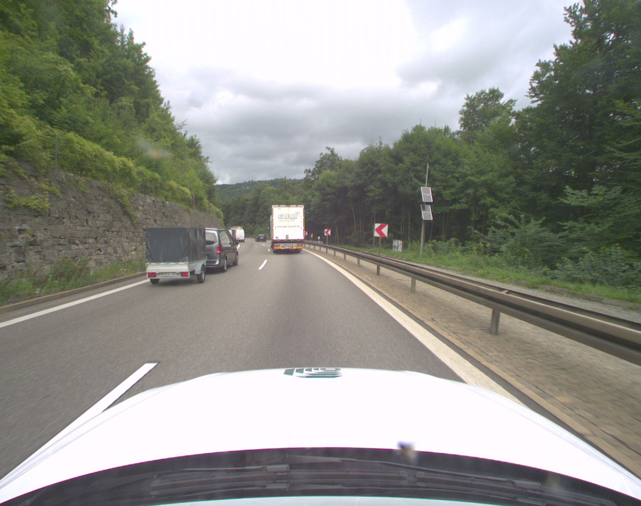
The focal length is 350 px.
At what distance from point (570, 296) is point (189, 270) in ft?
42.7

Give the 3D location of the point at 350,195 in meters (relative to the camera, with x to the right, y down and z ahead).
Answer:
(4.04, -7.91, 47.91)

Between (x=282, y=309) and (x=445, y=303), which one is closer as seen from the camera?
(x=282, y=309)

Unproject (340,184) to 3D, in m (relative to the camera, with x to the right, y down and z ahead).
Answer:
(2.96, -10.23, 52.15)

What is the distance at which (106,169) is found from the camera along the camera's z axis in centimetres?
1504

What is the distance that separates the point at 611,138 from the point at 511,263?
35.3 ft

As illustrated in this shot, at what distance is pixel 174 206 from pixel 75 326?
18.9 m

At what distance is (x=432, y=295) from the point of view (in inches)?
384

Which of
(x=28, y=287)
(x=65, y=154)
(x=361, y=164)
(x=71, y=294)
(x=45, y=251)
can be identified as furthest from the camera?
(x=361, y=164)

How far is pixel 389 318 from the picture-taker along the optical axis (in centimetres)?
646

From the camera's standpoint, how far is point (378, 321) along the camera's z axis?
6.29m

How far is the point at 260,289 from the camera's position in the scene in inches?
401

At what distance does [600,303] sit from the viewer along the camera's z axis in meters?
11.4

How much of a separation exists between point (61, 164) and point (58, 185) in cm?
134

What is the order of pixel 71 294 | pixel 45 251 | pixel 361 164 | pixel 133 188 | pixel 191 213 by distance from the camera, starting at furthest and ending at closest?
pixel 361 164, pixel 191 213, pixel 133 188, pixel 45 251, pixel 71 294

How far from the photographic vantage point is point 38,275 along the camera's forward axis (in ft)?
31.3

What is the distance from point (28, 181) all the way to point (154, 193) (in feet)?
37.5

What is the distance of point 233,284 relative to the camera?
11208 millimetres

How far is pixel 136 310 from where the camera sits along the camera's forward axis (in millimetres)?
9378

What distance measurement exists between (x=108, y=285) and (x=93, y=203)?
406cm

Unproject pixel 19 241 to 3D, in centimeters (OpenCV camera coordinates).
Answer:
(-829, -32, 927)

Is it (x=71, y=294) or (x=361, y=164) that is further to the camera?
(x=361, y=164)

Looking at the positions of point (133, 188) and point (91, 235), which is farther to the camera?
point (133, 188)
